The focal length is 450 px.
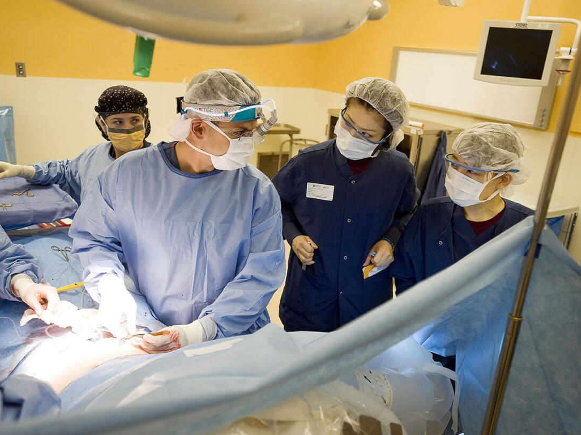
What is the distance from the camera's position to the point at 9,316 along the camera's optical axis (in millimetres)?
1489

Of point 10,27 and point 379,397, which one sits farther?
point 10,27

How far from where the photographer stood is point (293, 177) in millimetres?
1953

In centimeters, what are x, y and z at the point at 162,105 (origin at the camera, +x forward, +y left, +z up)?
(468, 132, 115)

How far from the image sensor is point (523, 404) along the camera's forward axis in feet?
2.96

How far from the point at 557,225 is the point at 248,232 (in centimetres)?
237

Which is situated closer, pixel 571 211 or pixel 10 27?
pixel 571 211

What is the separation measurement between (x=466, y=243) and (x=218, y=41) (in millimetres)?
1320

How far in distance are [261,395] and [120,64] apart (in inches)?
174

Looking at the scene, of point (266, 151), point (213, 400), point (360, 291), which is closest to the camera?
point (213, 400)

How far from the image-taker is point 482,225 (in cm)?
163

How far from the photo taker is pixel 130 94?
2.30m

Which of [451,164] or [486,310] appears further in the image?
[451,164]

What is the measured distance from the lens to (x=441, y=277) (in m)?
0.72

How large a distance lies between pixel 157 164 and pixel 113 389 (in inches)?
37.0

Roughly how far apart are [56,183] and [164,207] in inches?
59.6

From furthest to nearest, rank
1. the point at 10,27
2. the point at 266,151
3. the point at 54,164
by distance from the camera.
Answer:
the point at 266,151 > the point at 10,27 > the point at 54,164

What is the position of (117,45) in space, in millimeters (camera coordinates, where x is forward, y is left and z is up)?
(4285, 1625, 1621)

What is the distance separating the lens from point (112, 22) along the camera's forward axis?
1.68ft

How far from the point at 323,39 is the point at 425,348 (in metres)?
0.79

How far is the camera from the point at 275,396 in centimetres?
61

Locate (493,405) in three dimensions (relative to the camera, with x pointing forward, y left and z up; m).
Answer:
(0.85, -0.38, -0.36)

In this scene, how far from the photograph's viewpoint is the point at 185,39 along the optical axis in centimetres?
54
